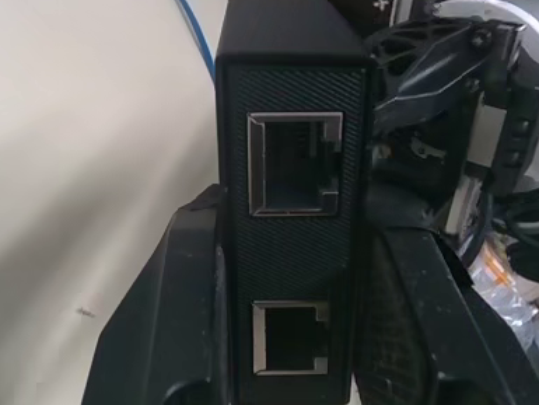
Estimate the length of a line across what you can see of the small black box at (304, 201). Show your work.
Actual size ≈ 1.9 cm
Opposite edges: (224, 201), (361, 201)
Size in the image = 361 − 224 = 137 px
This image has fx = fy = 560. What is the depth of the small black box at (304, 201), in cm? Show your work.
Distance = focal length × actual size ÷ size in the image = 560 × 1.9 ÷ 137 = 7.8 cm
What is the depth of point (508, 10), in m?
0.167
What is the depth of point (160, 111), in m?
0.324
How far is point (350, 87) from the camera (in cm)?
7.4
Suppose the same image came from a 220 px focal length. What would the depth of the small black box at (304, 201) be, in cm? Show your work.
Distance = focal length × actual size ÷ size in the image = 220 × 1.9 ÷ 137 = 3.1 cm
